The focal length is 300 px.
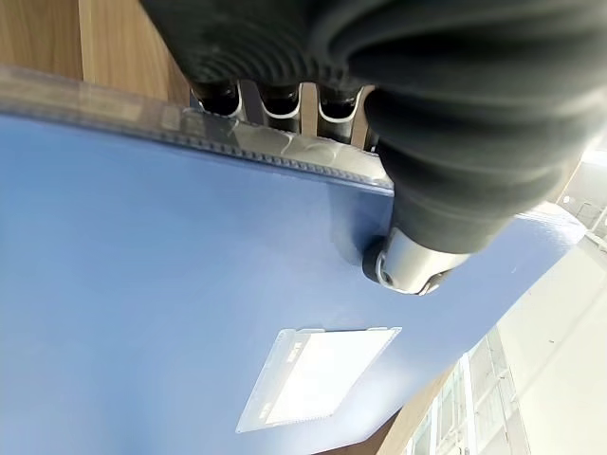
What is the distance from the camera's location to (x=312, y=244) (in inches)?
4.26

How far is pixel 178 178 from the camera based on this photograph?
0.081 metres

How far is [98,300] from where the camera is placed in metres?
0.101

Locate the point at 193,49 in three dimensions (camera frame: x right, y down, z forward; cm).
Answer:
(-2.6, -4.4, 6.7)

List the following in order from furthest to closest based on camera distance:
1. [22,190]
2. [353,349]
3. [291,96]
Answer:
[353,349]
[291,96]
[22,190]

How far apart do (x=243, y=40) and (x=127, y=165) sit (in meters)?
0.042

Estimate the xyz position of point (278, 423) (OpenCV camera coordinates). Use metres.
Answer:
(-0.021, 0.121, 0.200)

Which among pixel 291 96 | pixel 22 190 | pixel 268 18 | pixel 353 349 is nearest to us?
pixel 268 18

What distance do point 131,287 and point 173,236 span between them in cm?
2.6

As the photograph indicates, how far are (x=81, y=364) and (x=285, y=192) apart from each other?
10.6cm

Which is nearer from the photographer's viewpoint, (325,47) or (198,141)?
(325,47)

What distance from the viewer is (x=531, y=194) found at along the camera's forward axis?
0.059 meters

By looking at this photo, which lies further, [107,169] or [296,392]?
[296,392]

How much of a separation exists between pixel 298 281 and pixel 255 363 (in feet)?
0.193

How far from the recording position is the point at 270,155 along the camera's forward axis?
0.088 m

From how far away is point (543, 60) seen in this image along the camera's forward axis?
41mm

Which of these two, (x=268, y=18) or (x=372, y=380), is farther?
(x=372, y=380)

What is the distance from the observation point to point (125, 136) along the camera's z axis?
2.81 inches

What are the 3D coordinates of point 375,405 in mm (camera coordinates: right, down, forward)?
(50, 123, 227)

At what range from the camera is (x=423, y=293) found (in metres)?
0.104

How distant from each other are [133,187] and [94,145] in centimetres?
1.3

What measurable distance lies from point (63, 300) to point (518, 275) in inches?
7.47

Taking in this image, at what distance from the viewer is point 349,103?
0.458 ft
